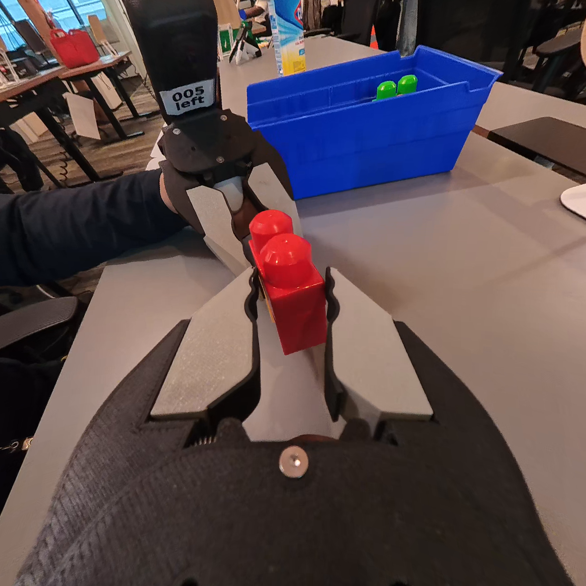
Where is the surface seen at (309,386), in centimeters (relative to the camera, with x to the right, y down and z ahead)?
(1.3, 7.1, 18.8)

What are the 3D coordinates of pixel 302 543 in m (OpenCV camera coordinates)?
(0.002, 0.040, 0.040)

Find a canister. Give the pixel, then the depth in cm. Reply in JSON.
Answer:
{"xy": [287, 38], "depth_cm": 65.3}

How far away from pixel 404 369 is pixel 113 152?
13.887ft

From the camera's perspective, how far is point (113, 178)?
8.474 ft

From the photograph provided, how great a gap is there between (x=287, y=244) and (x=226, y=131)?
0.145m

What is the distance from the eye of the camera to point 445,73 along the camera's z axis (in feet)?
1.093

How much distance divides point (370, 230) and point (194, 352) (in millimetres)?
260

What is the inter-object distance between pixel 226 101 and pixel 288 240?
0.898m

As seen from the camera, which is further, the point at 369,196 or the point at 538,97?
the point at 538,97

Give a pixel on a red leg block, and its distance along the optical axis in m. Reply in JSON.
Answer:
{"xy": [299, 317], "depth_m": 0.140}

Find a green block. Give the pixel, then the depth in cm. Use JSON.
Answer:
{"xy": [408, 84], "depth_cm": 35.9}

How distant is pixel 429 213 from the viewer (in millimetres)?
291

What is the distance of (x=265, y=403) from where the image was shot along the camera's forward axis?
0.609 ft

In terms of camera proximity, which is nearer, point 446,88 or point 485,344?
point 485,344

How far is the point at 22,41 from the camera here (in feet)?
11.619

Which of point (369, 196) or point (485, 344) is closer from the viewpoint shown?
point (485, 344)

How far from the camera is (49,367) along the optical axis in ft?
1.395

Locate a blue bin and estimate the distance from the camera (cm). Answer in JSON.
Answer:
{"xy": [364, 152], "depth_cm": 30.3}

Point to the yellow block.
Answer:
(269, 309)

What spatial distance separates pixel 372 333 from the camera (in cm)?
8.7

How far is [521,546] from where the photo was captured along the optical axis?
0.043 metres
